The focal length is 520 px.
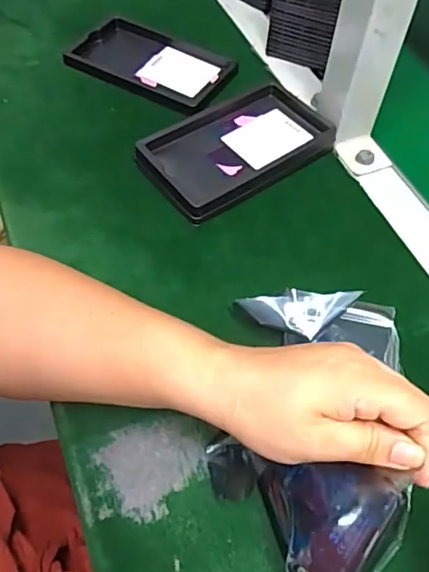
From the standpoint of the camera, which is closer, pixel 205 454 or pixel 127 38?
pixel 205 454

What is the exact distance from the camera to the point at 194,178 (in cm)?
44.2

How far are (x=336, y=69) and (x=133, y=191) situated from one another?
25.1cm

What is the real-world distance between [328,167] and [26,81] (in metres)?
0.314

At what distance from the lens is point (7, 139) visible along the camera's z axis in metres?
0.479

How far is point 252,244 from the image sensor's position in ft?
1.382

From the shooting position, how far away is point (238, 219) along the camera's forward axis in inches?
17.16

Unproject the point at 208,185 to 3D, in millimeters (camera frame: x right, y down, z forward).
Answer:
(-5, -84, 437)

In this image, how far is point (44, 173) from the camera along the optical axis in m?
0.457

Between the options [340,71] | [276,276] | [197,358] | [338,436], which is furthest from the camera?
[340,71]

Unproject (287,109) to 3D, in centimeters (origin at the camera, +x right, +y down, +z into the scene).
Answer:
(7.0, -16.8, 49.8)

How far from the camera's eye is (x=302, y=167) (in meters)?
0.471

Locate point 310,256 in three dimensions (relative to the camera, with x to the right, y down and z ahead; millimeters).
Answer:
(77, -24, 416)

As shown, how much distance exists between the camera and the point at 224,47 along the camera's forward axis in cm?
56.9

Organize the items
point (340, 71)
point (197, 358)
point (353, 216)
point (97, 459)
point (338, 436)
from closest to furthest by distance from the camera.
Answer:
point (338, 436), point (197, 358), point (97, 459), point (353, 216), point (340, 71)

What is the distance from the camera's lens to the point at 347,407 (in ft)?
0.808

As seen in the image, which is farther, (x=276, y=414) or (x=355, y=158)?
(x=355, y=158)

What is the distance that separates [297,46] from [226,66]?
7.8 cm

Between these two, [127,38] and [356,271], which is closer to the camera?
[356,271]

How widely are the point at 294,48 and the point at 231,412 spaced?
1.428 ft

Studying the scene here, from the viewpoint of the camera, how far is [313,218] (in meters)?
0.439

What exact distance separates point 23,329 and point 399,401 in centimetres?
20.3
